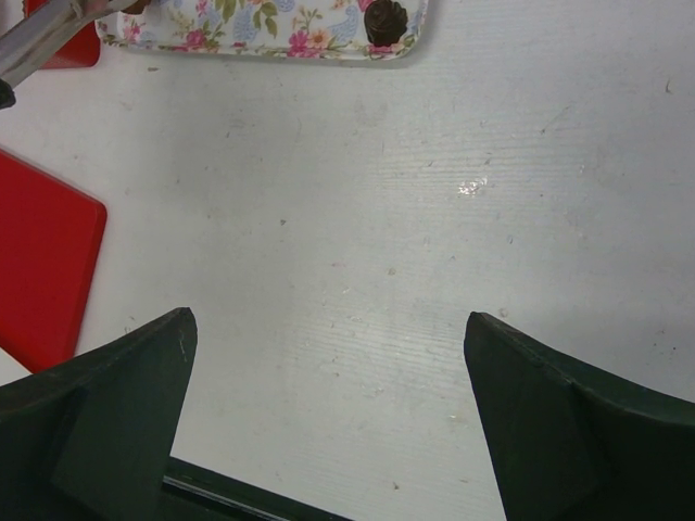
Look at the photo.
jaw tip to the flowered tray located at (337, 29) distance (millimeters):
255
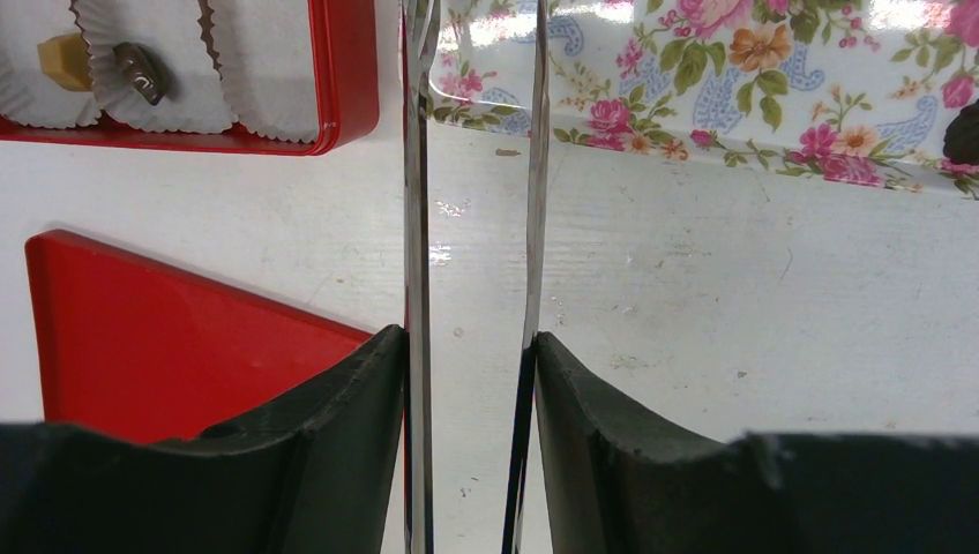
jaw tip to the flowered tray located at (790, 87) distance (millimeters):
192
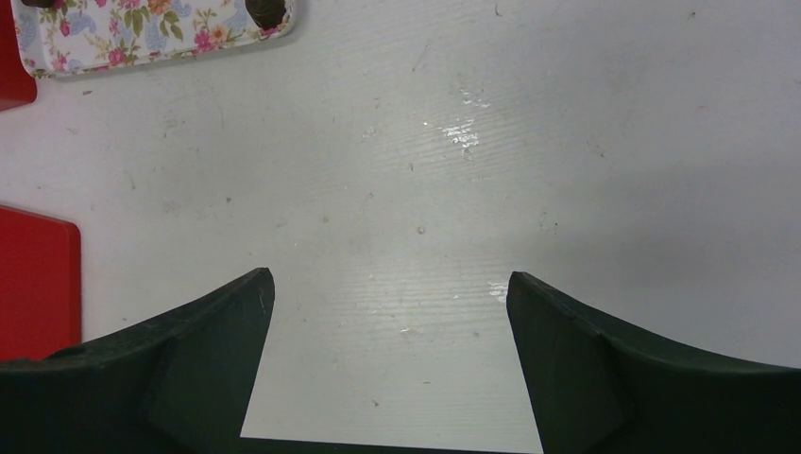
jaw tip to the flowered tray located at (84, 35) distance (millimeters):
411
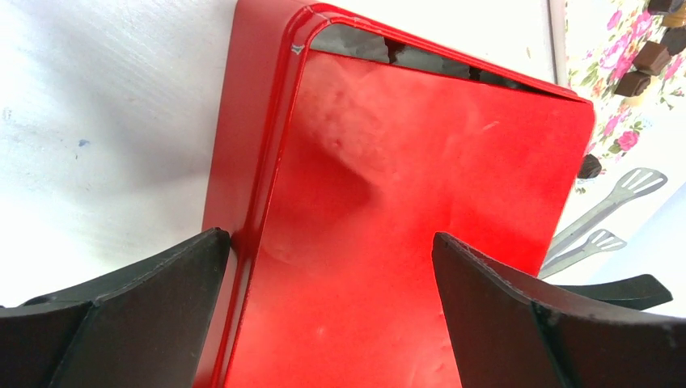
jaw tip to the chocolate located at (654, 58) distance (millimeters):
360
